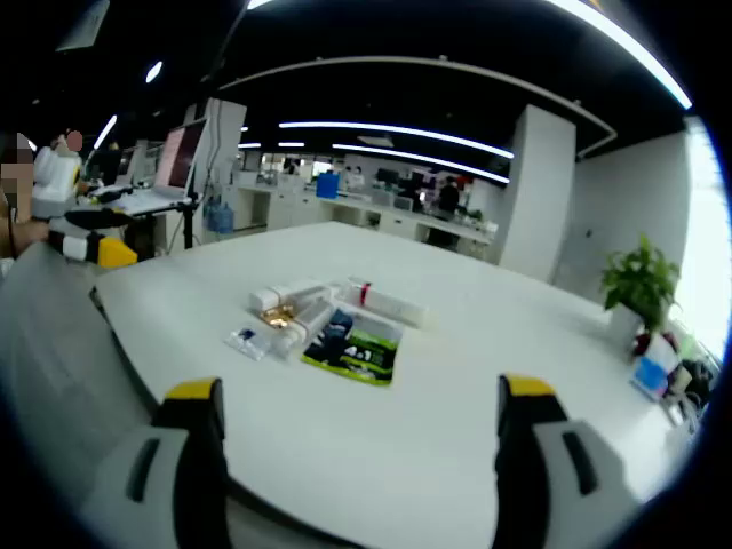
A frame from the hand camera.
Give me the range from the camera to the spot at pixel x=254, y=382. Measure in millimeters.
Approx. 223mm.
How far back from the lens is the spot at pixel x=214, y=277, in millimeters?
Approx. 430mm.
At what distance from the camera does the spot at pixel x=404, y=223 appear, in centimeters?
Approx. 238.9cm.
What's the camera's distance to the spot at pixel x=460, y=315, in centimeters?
Approx. 47.1cm.
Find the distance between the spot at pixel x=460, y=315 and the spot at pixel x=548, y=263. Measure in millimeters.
Approx. 2583mm.
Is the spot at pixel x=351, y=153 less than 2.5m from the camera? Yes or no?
No.
